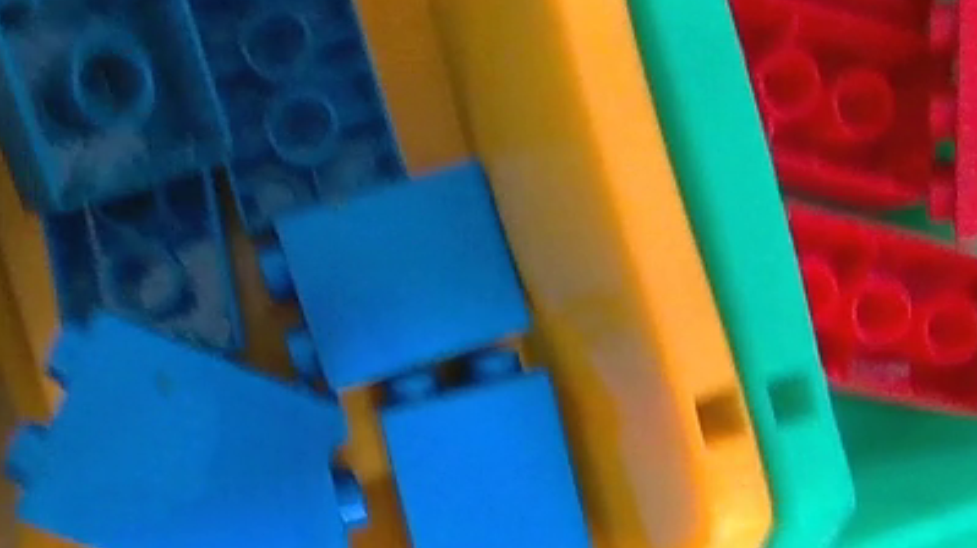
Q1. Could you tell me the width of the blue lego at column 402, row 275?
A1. Looks like 3.8 centimetres.

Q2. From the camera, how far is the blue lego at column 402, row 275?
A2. I'd estimate 17.1 centimetres.

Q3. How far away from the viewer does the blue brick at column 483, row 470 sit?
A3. Roughly 17.3 centimetres from the viewpoint.

